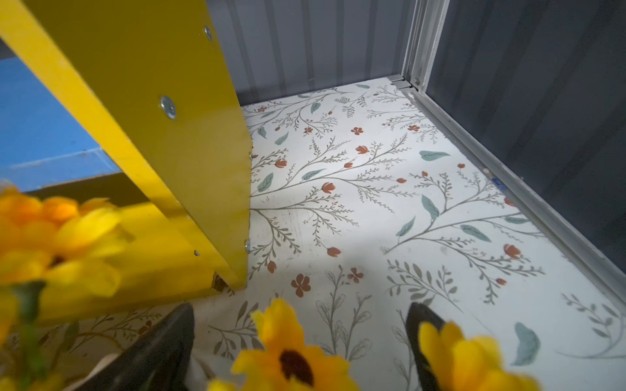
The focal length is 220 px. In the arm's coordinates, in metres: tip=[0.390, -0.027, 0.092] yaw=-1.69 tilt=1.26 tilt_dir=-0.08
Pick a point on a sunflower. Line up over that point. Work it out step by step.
Sunflower: at (466, 363)
Going straight down, the gripper lands at: (317, 358)
Error right in the image ≈ 0.050 m
Error up in the image ≈ -0.019 m
Image right, in the arm's axes = (cos(yaw), sin(yaw)) = (cos(-1.69), sin(-1.69)) = (-0.119, -0.993)
Image up, in the arm's axes = (-sin(yaw), cos(yaw)) = (0.993, -0.119)
Move = error right × image right + error up × image up = 0.050 × (-0.119, -0.993) + (-0.019) × (0.993, -0.119) = (-0.025, -0.047) m
New position = tip + move = (0.390, -0.027) + (-0.025, -0.047) = (0.365, -0.074) m
Length of the move = √((-0.025)² + (-0.047)²) = 0.053 m
Lined up already (within 0.02 m)? 0.053 ≥ 0.02, so no
